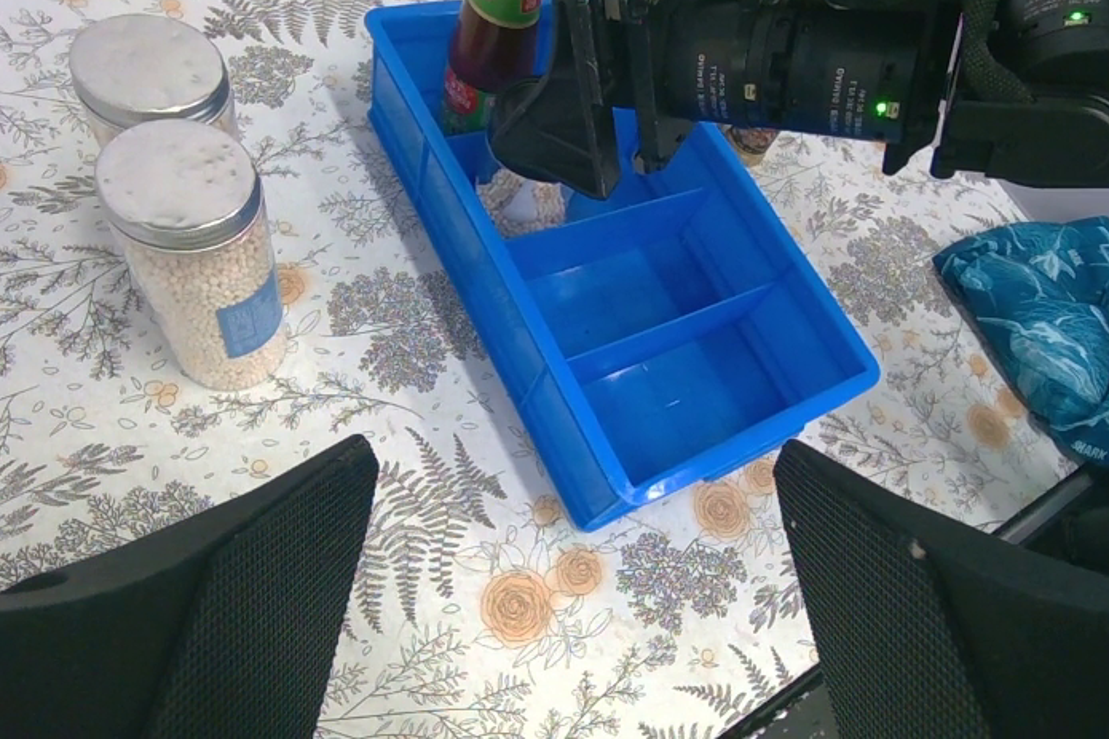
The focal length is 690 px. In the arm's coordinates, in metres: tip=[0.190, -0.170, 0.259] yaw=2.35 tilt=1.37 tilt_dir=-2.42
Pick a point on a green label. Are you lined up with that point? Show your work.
Green label: pixel (501, 8)
Going straight down, the gripper lands at: (445, 612)
Offset right in the picture ~ -0.014 m, ignoring height (the point only appears right of the landing spot because of the viewpoint)
Offset up in the picture ~ 0.295 m
Picture right, in the arm's axes = (cos(yaw), sin(yaw)) = (cos(2.35), sin(2.35)) = (-0.703, 0.711)
Picture up, in the arm's axes = (-sin(yaw), cos(yaw)) = (-0.711, -0.703)
Move = offset right * picture right + offset up * picture up = -0.014 * (-0.703, 0.711) + 0.295 * (-0.711, -0.703) = (-0.200, -0.217) m
New position = tip + move = (0.190, -0.170) + (-0.200, -0.217) = (-0.010, -0.387) m
Distance to move = sqrt((-0.200)**2 + (-0.217)**2) = 0.295 m
Lined up (within 0.02 m)? 0.295 >= 0.02, so no
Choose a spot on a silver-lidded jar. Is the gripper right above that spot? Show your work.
Silver-lidded jar: pixel (144, 61)
Going straight down, the gripper lands at: (445, 612)
Offset right in the picture ~ -0.160 m
Offset up in the picture ~ 0.191 m
Picture right, in the arm's axes = (cos(yaw), sin(yaw)) = (cos(2.35), sin(2.35)) = (-0.703, 0.711)
Picture up, in the arm's axes = (-sin(yaw), cos(yaw)) = (-0.711, -0.703)
Move = offset right * picture right + offset up * picture up = -0.160 * (-0.703, 0.711) + 0.191 * (-0.711, -0.703) = (-0.023, -0.248) m
New position = tip + move = (0.190, -0.170) + (-0.023, -0.248) = (0.167, -0.418) m
Distance to move = sqrt((-0.023)**2 + (-0.248)**2) = 0.249 m
Lined up (within 0.02 m)? 0.249 >= 0.02, so no
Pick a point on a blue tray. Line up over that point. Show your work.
Blue tray: pixel (670, 371)
Going straight down, the gripper lands at: (445, 612)
Offset right in the picture ~ 0.138 m
Offset up in the picture ~ 0.163 m
Picture right, in the arm's axes = (cos(yaw), sin(yaw)) = (cos(2.35), sin(2.35)) = (-0.703, 0.711)
Picture up, in the arm's axes = (-sin(yaw), cos(yaw)) = (-0.711, -0.703)
Move = offset right * picture right + offset up * picture up = 0.138 * (-0.703, 0.711) + 0.163 * (-0.711, -0.703) = (-0.213, -0.016) m
New position = tip + move = (0.190, -0.170) + (-0.213, -0.016) = (-0.023, -0.186) m
Distance to move = sqrt((-0.213)**2 + (-0.016)**2) = 0.214 m
Lined up before moving (within 0.02 m)? 0.214 >= 0.02, so no
